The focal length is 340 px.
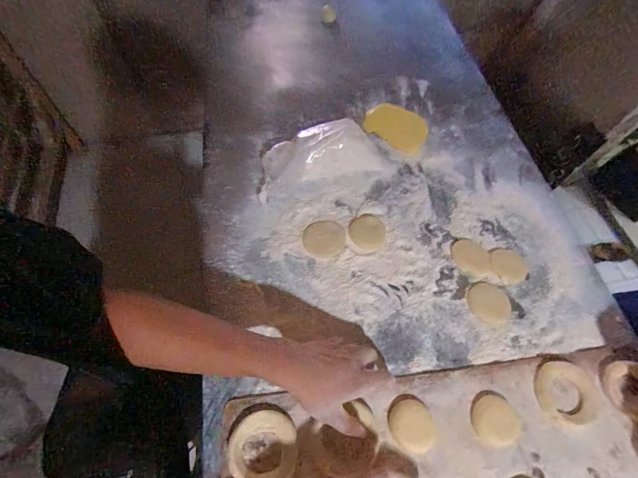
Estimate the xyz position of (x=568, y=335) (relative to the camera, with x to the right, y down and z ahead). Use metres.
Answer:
(0.368, 0.143, 0.495)

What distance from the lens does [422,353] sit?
47.6 centimetres

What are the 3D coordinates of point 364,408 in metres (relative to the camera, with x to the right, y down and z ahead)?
(0.058, 0.216, 0.427)

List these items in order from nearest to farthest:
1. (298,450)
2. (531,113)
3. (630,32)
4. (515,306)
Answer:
(298,450), (515,306), (630,32), (531,113)

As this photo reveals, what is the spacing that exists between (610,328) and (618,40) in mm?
1313

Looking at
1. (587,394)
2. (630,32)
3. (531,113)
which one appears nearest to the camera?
(587,394)

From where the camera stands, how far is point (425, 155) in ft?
2.14

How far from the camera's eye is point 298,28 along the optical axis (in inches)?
35.68

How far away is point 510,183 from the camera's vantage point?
631mm

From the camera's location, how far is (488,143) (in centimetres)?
67.0

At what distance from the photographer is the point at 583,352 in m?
0.48

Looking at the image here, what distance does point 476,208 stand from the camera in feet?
1.99

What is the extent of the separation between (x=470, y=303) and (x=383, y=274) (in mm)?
140

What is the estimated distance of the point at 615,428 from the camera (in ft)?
1.41

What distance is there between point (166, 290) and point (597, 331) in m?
0.62

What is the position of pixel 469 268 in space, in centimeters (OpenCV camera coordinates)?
(24.5, 4.8, 54.6)

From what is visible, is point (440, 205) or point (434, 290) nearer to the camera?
point (434, 290)

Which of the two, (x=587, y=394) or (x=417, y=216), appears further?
(x=417, y=216)

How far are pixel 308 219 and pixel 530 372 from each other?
0.40m

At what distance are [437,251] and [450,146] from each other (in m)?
0.24

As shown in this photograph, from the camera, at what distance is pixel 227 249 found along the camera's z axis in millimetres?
527

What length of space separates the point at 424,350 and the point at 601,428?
9.20 inches

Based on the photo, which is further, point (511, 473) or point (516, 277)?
point (516, 277)
